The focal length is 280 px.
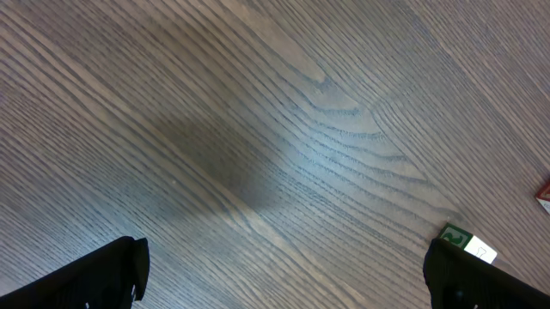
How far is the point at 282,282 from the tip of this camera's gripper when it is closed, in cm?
17.2

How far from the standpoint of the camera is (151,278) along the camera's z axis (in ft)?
0.752

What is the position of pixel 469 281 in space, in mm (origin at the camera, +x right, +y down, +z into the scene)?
(48, 32, 69)

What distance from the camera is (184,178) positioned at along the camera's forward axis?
0.223 meters

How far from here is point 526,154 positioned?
0.270m

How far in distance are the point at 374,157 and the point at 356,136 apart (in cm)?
2.5

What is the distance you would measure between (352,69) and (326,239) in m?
0.150

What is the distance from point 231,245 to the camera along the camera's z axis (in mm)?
236

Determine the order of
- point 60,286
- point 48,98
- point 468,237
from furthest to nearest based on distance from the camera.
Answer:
point 468,237 → point 48,98 → point 60,286

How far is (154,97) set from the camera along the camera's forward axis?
0.694ft

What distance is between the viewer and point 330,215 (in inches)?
9.69

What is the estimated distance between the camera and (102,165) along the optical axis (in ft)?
0.695

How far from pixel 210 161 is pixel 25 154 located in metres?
0.133

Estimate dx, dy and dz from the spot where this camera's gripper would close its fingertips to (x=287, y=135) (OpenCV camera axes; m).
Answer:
(0.010, -0.050, 0.136)

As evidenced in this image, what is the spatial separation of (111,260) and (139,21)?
0.185 metres

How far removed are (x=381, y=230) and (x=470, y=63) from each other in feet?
0.561

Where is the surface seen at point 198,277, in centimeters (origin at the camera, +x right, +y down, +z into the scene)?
(-6.6, 10.4, 23.5)

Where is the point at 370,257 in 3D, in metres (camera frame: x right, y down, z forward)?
(0.088, 0.095, 0.258)

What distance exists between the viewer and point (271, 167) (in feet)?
0.763

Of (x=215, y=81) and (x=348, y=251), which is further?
(x=348, y=251)

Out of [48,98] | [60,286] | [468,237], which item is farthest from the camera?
[468,237]

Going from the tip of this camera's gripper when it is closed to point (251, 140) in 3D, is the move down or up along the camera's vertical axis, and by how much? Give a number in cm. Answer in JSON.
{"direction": "up", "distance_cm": 4.6}

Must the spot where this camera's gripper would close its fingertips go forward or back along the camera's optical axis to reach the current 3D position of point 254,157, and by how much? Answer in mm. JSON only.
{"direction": "forward", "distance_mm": 134}

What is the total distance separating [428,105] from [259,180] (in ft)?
0.538

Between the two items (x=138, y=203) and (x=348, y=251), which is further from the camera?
(x=348, y=251)

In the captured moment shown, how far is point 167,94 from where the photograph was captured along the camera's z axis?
21.3 centimetres

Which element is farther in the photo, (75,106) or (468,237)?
(468,237)
